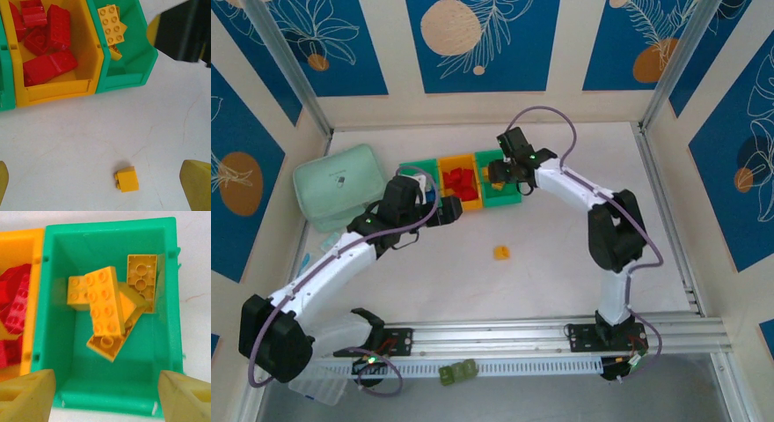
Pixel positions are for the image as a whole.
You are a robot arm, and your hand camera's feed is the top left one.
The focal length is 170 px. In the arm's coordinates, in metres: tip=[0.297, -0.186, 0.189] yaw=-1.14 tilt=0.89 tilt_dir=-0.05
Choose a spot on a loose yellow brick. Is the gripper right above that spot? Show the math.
Loose yellow brick: at (128, 180)
Going straight down, the gripper lands at: (31, 165)
Offset right in the image ≈ 0.152 m
Offset up in the image ≈ -0.027 m
Image right, in the arm's axes = (cos(yaw), sin(yaw)) = (cos(-1.14), sin(-1.14)) = (0.418, -0.909)
Image up, in the arm's axes = (-sin(yaw), cos(yaw)) = (0.909, 0.418)
Move = offset right × image right + offset up × image up = 0.152 × (0.418, -0.909) + (-0.027) × (0.909, 0.418) = (0.039, -0.149) m
Target = tip + move = (0.297, -0.186) + (0.039, -0.149) = (0.336, -0.335) m
Distance to move = √(0.039² + (-0.149)²) = 0.154 m
Lined up (within 0.02 m)? 0.154 ≥ 0.02, so no
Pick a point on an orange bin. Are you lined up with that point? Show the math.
Orange bin: at (55, 90)
Going straight down, the gripper lands at: (31, 165)
Offset right in the image ≈ 0.015 m
Offset up in the image ≈ 0.097 m
Image right, in the arm's axes = (cos(yaw), sin(yaw)) = (cos(-1.14), sin(-1.14)) = (0.418, -0.909)
Image up, in the arm's axes = (-sin(yaw), cos(yaw)) = (0.909, 0.418)
Move = offset right × image right + offset up × image up = 0.015 × (0.418, -0.909) + 0.097 × (0.909, 0.418) = (0.094, 0.027) m
Target = tip + move = (0.297, -0.186) + (0.094, 0.027) = (0.391, -0.159) m
Distance to move = √(0.094² + 0.027²) = 0.098 m
Lined up (within 0.02 m)? 0.098 ≥ 0.02, so no
